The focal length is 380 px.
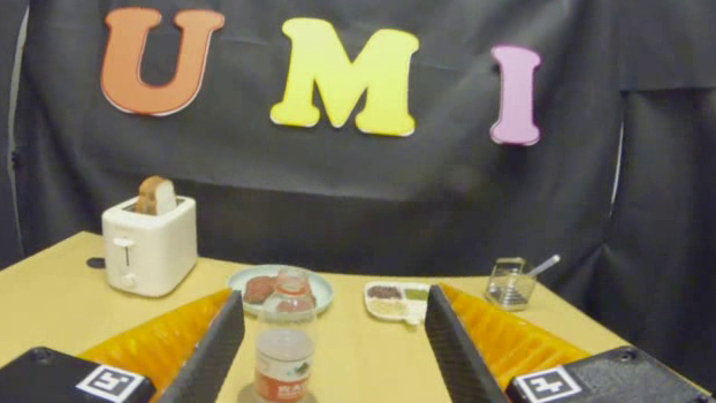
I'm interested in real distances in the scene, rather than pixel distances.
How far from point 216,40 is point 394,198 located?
0.606 metres

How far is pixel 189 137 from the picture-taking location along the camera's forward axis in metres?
0.779

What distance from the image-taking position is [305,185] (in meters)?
0.855

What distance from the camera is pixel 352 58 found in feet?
2.742

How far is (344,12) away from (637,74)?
100.3 centimetres

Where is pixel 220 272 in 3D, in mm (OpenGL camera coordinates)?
(-279, -175, -733)

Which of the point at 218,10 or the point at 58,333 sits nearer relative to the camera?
the point at 58,333

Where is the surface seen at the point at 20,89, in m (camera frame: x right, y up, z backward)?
(-0.879, 0.293, -0.641)

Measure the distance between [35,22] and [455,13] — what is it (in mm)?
1151

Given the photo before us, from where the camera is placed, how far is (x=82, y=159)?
2.392ft

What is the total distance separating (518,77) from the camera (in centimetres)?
93.5

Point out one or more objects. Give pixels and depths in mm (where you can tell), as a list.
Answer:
- wooden table [50,299]: 443 mm
- plate [318,287]
- bottle [286,351]: 337 mm
- small white tray [396,299]: 703 mm
- clear glass [510,283]
- white toaster [147,246]: 522 mm

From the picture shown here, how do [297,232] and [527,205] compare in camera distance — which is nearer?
[297,232]

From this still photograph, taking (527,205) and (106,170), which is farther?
(527,205)

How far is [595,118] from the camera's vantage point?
1.005m

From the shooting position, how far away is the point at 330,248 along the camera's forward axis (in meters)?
0.891

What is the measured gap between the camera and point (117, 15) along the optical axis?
2.237 feet

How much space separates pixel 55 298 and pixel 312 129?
0.670m
